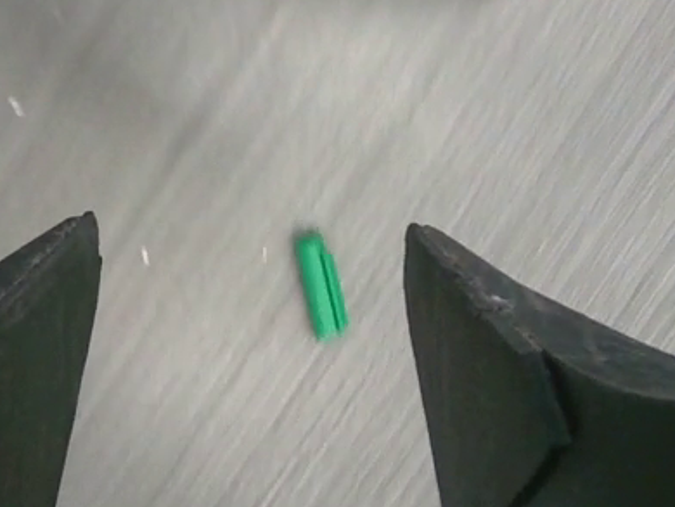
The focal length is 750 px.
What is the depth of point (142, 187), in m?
0.28
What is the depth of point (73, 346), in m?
0.13
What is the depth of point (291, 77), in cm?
28.2
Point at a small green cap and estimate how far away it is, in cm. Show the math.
Location: (319, 284)
Endpoints: (307, 229), (334, 338)
Apparent size = √((334 − 307)² + (338 − 229)²) = 112 px
True size ≈ 4.5 cm
Depth = focal length × true size / apparent size = 750 × 4.5 / 112 = 30.1 cm
